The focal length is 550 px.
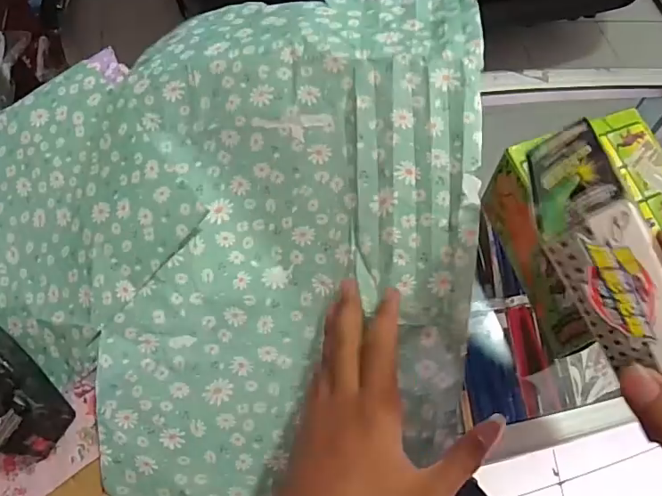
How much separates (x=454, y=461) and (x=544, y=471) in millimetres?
1263

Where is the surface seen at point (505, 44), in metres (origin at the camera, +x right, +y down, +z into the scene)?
(0.550, -0.655, 1.594)

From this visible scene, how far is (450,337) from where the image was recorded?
1.147 ft

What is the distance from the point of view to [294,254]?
0.42 metres

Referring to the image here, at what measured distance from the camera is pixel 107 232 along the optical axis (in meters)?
0.42

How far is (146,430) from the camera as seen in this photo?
1.292 feet

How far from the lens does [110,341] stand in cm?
40.6

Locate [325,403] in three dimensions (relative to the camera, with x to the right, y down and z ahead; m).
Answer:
(-0.003, 0.096, 0.329)

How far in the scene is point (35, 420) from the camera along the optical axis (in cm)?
37.6

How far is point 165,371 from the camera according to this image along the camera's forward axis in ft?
1.32

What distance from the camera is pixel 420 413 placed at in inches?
13.57

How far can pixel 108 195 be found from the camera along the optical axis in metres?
0.44

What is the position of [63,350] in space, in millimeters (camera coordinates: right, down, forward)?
(-232, 85, 429)

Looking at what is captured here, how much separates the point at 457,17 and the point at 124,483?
1.491 ft

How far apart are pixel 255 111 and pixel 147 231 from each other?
4.98 inches
